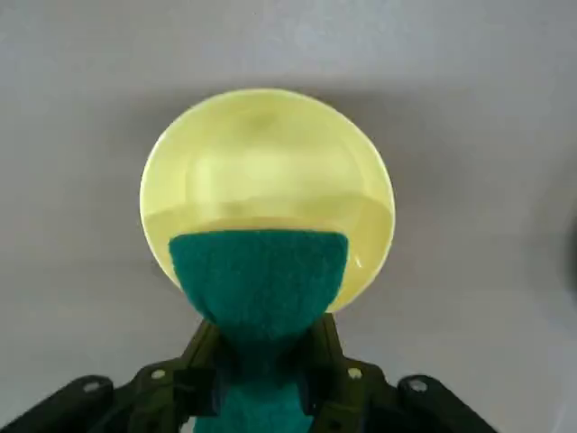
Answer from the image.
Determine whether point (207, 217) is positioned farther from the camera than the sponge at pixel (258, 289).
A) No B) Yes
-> B
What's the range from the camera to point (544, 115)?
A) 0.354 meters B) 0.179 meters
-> B
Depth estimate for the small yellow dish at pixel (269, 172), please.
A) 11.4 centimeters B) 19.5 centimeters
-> B
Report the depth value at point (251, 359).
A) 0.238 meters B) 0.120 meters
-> B
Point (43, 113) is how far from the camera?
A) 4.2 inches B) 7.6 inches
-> B
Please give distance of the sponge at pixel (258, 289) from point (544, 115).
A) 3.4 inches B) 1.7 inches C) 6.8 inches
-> C
